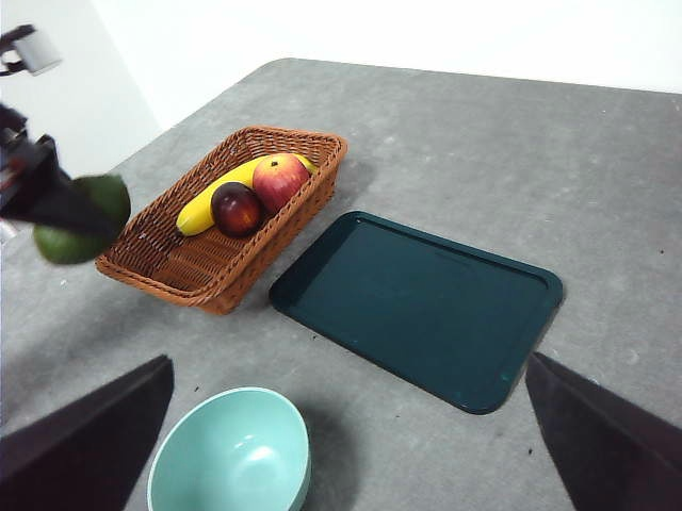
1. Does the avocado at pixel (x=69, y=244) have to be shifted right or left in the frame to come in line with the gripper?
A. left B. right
B
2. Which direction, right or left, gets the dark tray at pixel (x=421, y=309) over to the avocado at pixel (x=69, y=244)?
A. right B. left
B
